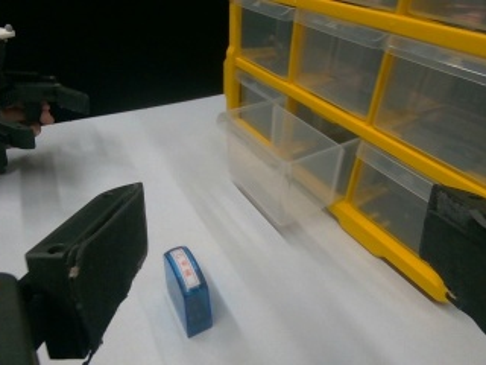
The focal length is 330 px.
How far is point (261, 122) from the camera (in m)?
0.393
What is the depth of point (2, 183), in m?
0.404
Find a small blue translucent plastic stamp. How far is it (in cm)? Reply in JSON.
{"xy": [187, 285], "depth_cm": 23.7}
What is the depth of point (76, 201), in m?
0.385
